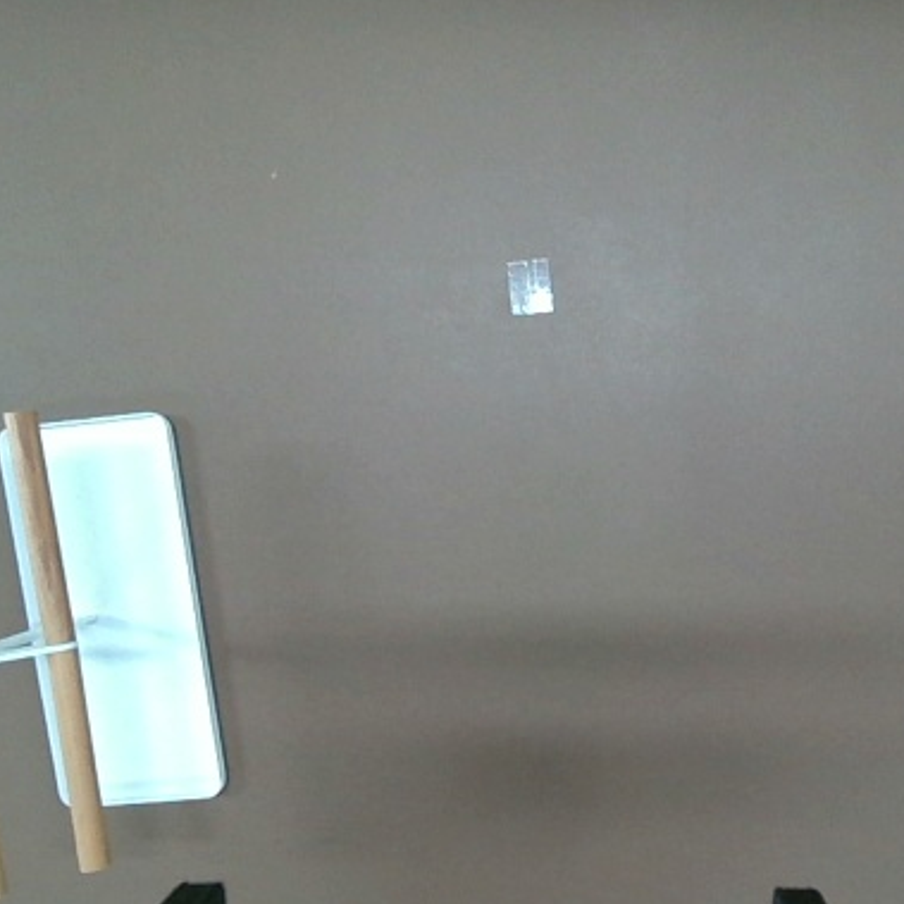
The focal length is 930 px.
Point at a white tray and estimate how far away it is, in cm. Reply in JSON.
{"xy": [115, 485], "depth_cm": 55.0}
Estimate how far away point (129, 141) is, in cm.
52.7
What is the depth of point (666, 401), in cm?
53.3
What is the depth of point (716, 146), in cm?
51.2
